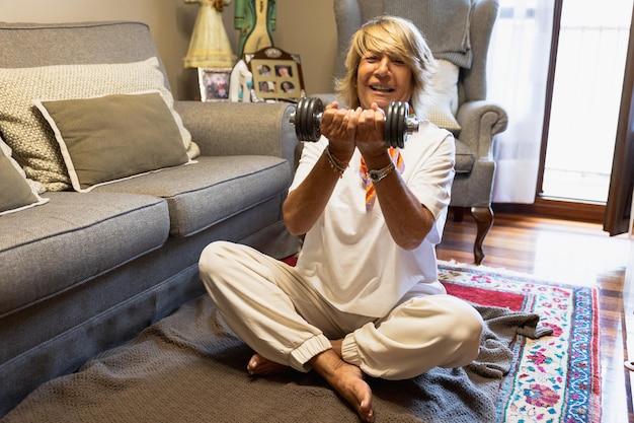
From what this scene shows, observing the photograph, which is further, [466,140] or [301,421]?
[466,140]

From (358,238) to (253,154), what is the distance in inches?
42.7

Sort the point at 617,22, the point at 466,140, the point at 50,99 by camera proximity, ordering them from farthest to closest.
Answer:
1. the point at 617,22
2. the point at 466,140
3. the point at 50,99

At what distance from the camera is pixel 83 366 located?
1.53m

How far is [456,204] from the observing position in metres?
2.65

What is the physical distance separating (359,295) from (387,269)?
9 centimetres

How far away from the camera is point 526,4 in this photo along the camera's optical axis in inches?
126

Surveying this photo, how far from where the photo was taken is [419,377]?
148cm

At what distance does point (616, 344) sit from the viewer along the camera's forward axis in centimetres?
183

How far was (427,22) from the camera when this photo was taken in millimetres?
3111

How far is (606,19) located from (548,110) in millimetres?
1060

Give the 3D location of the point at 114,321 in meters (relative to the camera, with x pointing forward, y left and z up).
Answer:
(1.65, 0.55, -0.30)

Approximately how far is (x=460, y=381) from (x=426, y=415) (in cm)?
16

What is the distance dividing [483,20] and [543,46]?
1.38ft

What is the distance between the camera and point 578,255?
2.74 meters

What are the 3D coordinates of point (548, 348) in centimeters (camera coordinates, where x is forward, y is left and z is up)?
(177, -67, -40)

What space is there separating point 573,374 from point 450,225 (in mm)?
1674

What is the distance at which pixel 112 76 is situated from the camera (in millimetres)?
2145

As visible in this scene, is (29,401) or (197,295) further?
(197,295)

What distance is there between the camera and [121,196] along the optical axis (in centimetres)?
167

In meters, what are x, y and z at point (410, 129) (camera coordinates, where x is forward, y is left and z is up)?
(1.15, -0.18, 0.16)

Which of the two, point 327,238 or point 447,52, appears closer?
point 327,238

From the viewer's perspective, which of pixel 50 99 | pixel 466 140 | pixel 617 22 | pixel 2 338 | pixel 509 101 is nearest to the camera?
pixel 2 338
